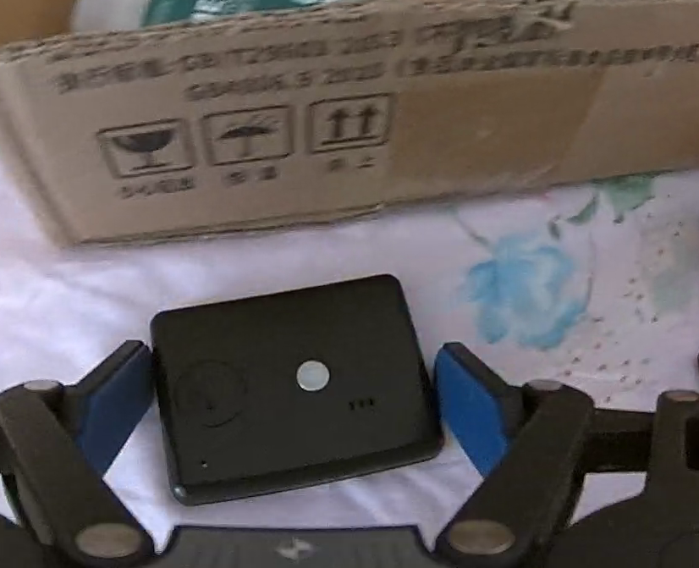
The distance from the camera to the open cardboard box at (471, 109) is 6 inches.
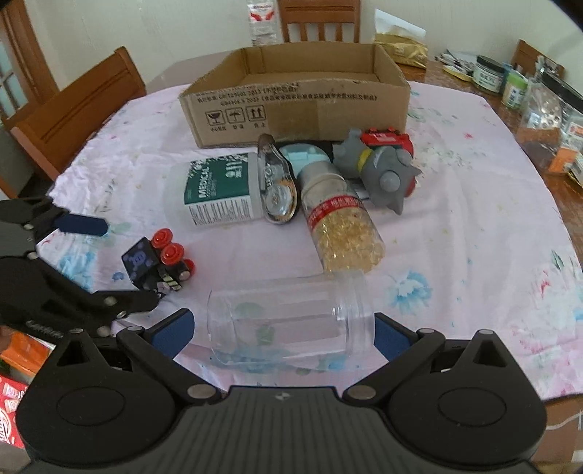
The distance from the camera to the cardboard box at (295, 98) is 10 inches.
